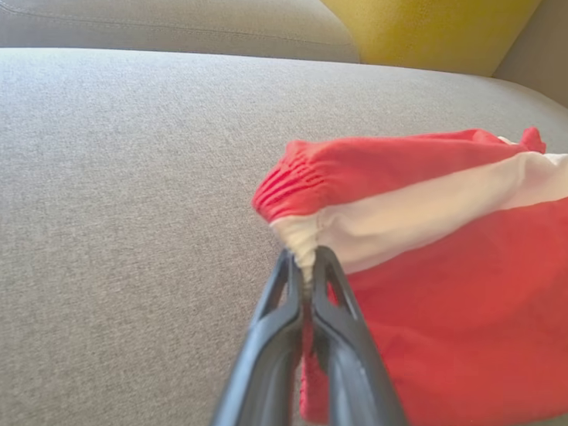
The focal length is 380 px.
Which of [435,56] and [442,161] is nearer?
[442,161]

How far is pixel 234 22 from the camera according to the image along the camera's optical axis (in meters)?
0.552

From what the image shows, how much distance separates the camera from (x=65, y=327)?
152 mm

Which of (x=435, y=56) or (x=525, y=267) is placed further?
(x=435, y=56)

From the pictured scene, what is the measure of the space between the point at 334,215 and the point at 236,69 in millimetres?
291

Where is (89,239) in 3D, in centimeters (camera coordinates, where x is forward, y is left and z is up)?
(18.3, 9.2, -1.3)

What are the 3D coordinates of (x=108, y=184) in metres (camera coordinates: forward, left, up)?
(0.209, 0.095, 0.015)

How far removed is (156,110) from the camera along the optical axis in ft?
0.892

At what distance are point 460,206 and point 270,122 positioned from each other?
0.189m

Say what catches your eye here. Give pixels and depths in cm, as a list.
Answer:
- garment (475,301): 15.2 cm

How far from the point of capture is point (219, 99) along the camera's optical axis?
303 millimetres

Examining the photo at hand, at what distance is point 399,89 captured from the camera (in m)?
0.423

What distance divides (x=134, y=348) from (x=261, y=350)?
0.334 ft

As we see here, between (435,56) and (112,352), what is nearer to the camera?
(112,352)

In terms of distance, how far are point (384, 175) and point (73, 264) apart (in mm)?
141

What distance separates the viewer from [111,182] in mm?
211

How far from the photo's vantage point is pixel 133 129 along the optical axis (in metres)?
0.249

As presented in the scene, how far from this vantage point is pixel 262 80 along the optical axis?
0.350 metres
